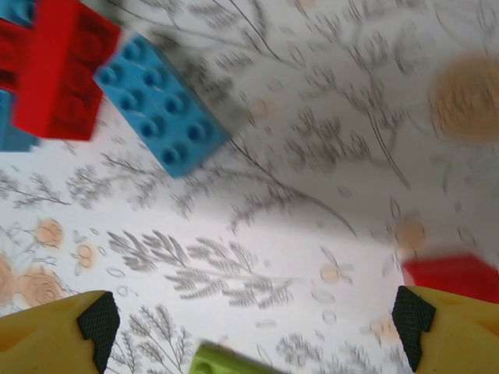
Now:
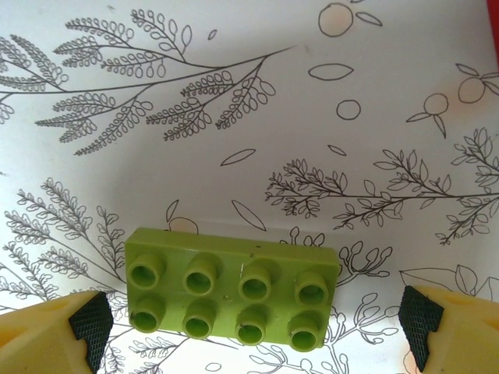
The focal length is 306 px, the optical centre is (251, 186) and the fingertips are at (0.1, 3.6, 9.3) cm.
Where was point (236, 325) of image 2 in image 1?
out of view
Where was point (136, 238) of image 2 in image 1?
[199, 354]
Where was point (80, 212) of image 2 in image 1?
[171, 326]
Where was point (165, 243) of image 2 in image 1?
[214, 361]
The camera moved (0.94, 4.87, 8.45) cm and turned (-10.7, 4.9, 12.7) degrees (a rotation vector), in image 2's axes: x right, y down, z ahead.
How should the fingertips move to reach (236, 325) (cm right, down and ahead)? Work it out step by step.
Same point in image 1: out of view, so can't triangulate
Depth by eye: about 9.3 cm
Right of the camera = (x - centre x) * depth / focal length = (236 - 251) * 9.3 / 306 = -0.5 cm
Down from the camera = (y - centre y) * depth / focal length = (325 - 186) * 9.3 / 306 = 4.2 cm
From the fingertips = (right, down, depth) - fingertips = (-0.5, 4.2, 9.3) - (0.1, 3.6, 9.3) = (-0.6, 0.6, 0.0) cm
If I closed now, would that point be between the fingertips? yes
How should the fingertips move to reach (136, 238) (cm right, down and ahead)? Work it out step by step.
Same point in image 1: (199, 354)
Lens distortion: small
Without the rotation = (199, 354) rotated by (10.7, -4.9, -12.7) degrees = (207, 297)
Disparity in x = 207 - 136 = 71 px
Pixels from centre = 207 - 251 = -44 px
Depth = (focal length * move right - pixels from centre * move ahead) / disparity = (306 * 0.94 - (-44) * 8.45) / 71 = (287.64 - (-371.8)) / 71 = 659.44 / 71 = 9.3 cm
Right of the camera = (x - centre x) * depth / focal length = (136 - 251) * 9.3 / 306 = -3.5 cm
Down from the camera = (y - centre y) * depth / focal length = (238 - 186) * 9.3 / 306 = 1.6 cm
From the fingertips = (right, down, depth) - fingertips = (-3.5, 1.6, 9.3) - (0.1, 3.6, 9.3) = (-3.6, -2.0, 0.0) cm
If I closed now, would that point be between the fingertips? no
